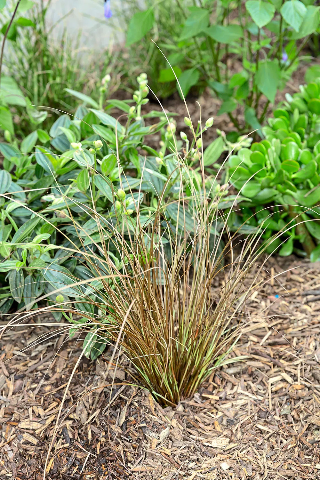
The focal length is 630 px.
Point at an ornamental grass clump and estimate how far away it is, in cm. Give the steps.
Position in the image: (163, 285)
Opposite edges: (156, 398), (169, 125)
Apparent size = sqrt((169 - 156)^2 + (398 - 125)^2) = 273 px
Real size: about 38.0 cm
Depth = focal length * real size / apparent size = 630 * 38.0 / 273 = 87.7 cm
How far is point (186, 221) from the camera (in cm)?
97.2
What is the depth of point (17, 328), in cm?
98.6
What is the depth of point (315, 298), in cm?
102.4
